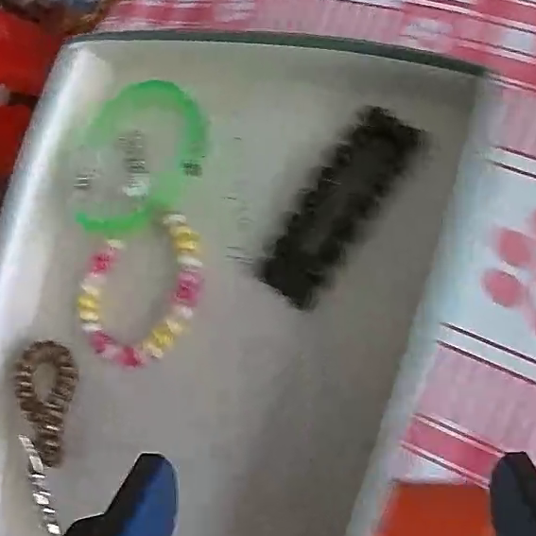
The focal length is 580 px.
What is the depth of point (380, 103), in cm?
21.3
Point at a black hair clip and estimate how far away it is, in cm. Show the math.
Pixel: (364, 164)
Endpoints: (279, 291), (396, 118)
Span in the image = √((396 − 279)² + (291 − 118)²) = 209 px
Real span ≈ 7.9 cm
Depth = focal length × real span / span in the image = 580 × 7.9 / 209 = 21.9 cm
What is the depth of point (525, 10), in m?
0.201
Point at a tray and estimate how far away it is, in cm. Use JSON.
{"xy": [275, 407], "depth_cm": 22.3}
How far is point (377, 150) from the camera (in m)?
0.209
